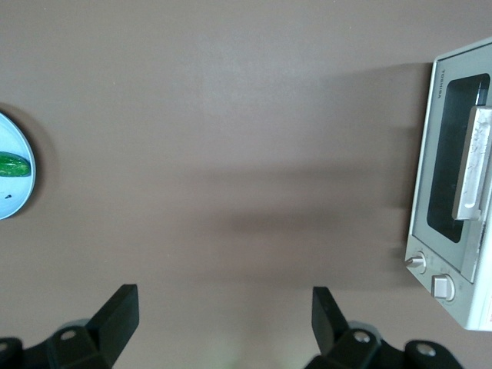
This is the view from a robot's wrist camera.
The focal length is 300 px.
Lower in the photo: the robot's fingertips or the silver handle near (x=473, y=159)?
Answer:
the robot's fingertips
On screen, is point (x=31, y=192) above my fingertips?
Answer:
yes
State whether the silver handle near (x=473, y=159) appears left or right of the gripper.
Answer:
right
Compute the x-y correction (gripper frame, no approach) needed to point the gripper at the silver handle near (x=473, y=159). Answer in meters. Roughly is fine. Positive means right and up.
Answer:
[0.27, 0.06]
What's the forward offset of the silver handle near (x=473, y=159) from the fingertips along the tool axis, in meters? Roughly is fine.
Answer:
0.20
